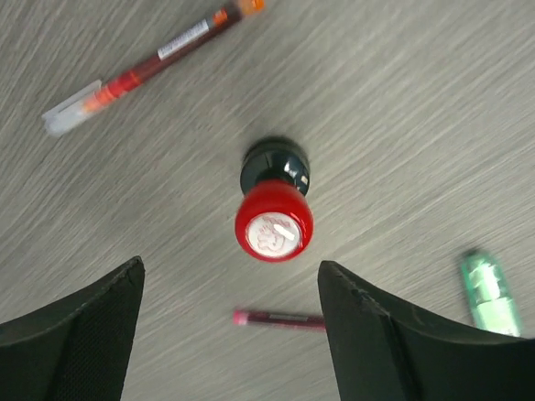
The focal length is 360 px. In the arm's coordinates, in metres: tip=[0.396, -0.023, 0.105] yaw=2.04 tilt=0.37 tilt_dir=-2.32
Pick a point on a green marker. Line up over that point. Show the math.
Green marker: pixel (493, 307)
Where the gripper would land: (239, 244)
Offset right in the picture: about 0.168 m
Offset up in the picture: about -0.083 m
Picture right, in the arm's axes = (cos(yaw), sin(yaw)) = (cos(2.04), sin(2.04)) = (-0.452, 0.892)
Picture up, in the arm's axes = (-sin(yaw), cos(yaw)) = (-0.892, -0.452)
Move = offset right * picture right + offset up * picture up = 0.168 * (-0.452, 0.892) + (-0.083) * (-0.892, -0.452) = (-0.002, 0.187) m
Target = tip + move = (0.396, -0.023) + (-0.002, 0.187) = (0.394, 0.164) m
Length of the move = sqrt((-0.002)^2 + 0.187^2) = 0.187 m
Lined up already (within 0.02 m)? 0.187 >= 0.02, so no
